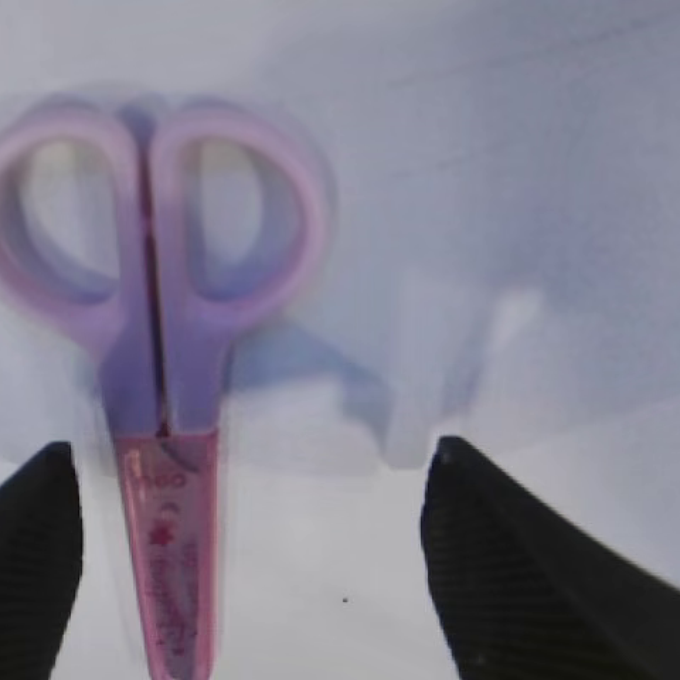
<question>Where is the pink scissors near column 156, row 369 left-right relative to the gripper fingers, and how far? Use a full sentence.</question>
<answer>The lateral shift required before the jaws line up with the pink scissors near column 156, row 369 is 1.5 centimeters left.</answer>
